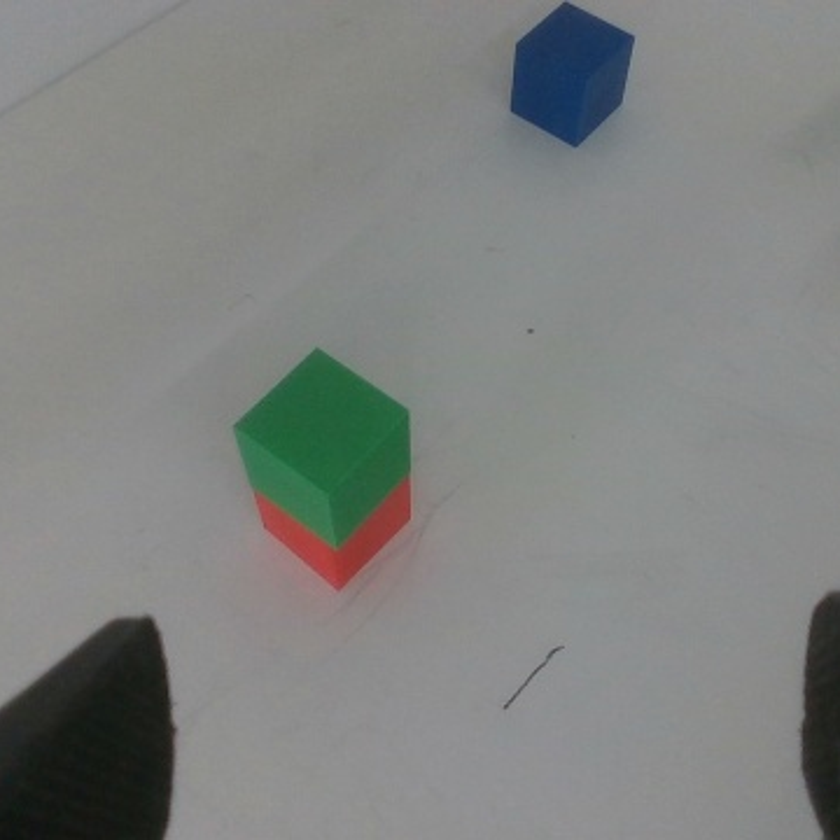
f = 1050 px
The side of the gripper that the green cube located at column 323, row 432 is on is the left.
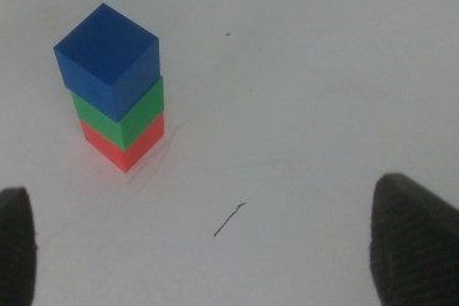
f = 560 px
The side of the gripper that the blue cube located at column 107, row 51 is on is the left.
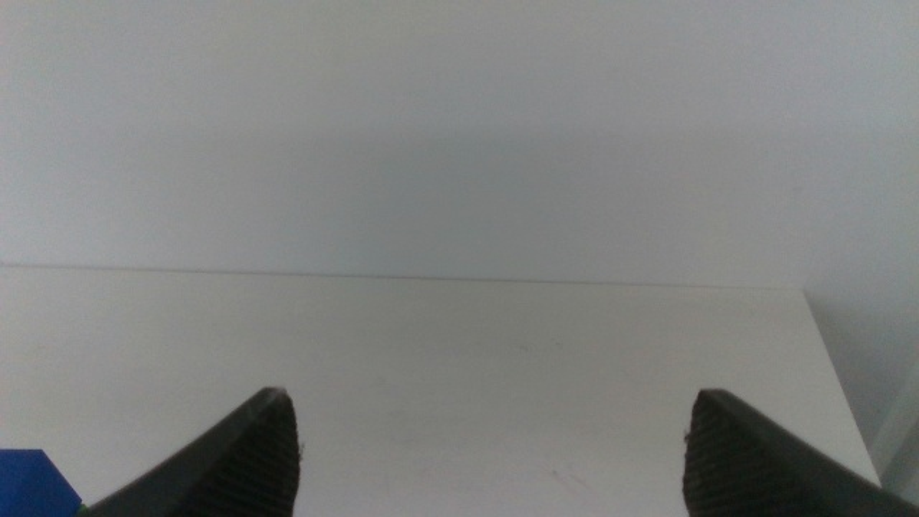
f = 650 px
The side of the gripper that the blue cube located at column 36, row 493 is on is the left.
